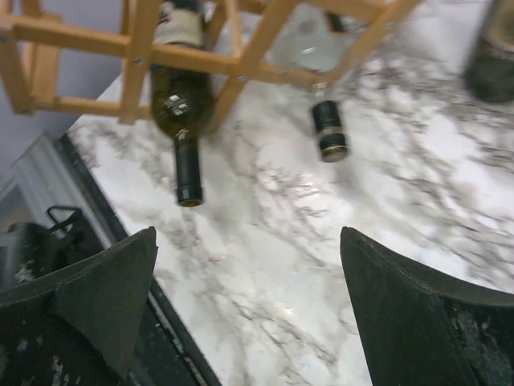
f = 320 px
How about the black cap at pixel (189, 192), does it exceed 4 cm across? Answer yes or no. No.
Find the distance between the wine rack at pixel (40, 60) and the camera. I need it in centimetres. 34.2
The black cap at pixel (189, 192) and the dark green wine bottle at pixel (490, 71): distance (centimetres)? 30.6
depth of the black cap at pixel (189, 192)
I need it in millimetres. 319
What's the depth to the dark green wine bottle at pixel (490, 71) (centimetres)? 28.7
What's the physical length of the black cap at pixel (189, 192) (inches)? 2.5
